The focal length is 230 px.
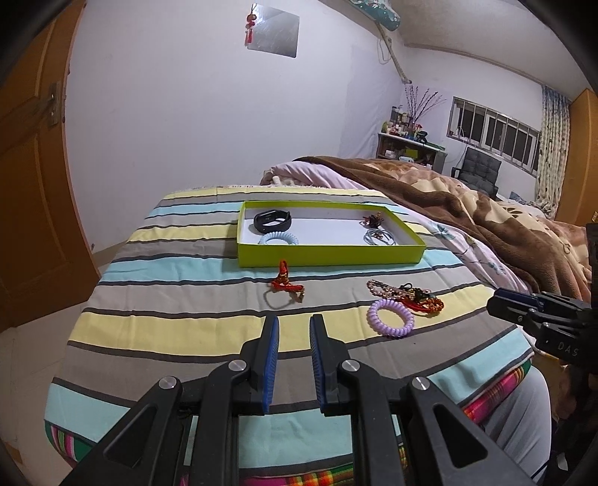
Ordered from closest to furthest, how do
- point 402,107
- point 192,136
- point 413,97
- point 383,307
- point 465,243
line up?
point 383,307
point 465,243
point 192,136
point 413,97
point 402,107

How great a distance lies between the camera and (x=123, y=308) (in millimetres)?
203

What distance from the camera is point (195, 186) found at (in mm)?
1256

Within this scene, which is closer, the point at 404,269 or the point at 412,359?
the point at 412,359

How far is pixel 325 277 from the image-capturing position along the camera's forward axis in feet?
0.943

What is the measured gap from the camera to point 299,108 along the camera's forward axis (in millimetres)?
1432

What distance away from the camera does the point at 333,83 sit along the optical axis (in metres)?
1.471

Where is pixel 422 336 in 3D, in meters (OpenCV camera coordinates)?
(0.137, 0.082, 0.214)

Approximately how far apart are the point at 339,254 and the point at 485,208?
827 mm

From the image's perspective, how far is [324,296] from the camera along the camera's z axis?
25.8 centimetres

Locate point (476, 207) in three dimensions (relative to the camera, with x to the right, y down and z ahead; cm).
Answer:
(72.7, -21.7, 70.2)

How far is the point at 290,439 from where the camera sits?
4.98 inches

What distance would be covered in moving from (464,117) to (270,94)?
219.5cm

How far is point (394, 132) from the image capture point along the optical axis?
2170 mm

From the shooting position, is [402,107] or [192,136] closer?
[192,136]

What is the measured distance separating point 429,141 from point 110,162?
2.981 metres

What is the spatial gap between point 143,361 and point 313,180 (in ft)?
2.437

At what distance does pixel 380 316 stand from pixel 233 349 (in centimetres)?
15.8

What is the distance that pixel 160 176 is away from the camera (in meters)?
1.072

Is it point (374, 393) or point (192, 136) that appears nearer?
point (374, 393)

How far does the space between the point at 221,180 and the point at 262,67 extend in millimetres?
824

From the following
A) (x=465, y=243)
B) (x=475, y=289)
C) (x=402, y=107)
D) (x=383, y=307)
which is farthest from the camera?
(x=402, y=107)

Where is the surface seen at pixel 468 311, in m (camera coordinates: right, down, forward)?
(0.237, 0.070, 0.246)
